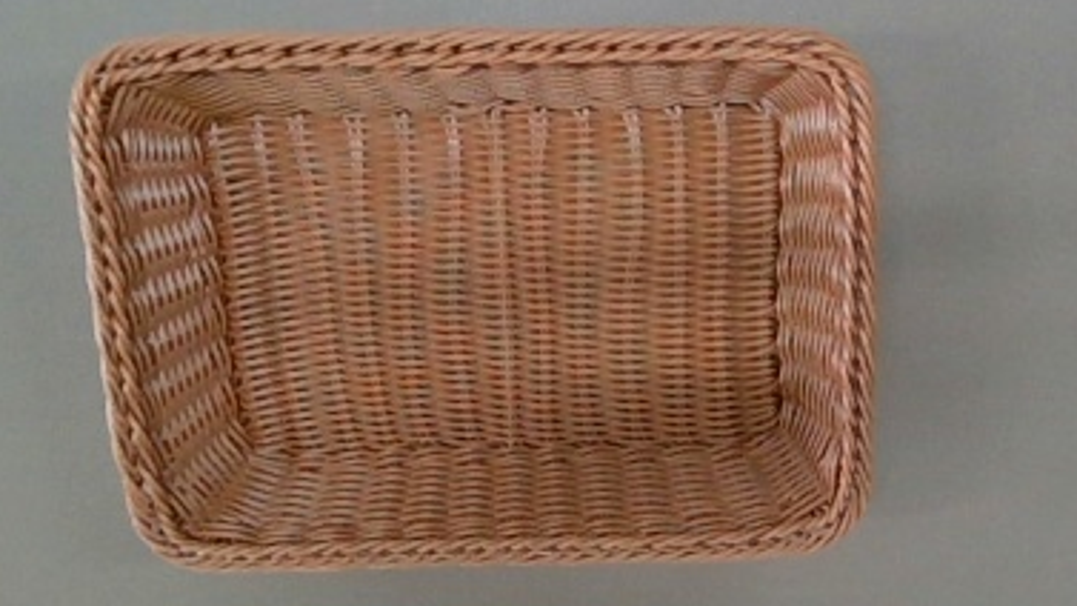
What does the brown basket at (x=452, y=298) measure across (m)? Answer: 0.240
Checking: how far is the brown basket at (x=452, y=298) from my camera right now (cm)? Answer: 54.7
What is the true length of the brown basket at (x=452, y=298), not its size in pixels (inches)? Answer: 13.4
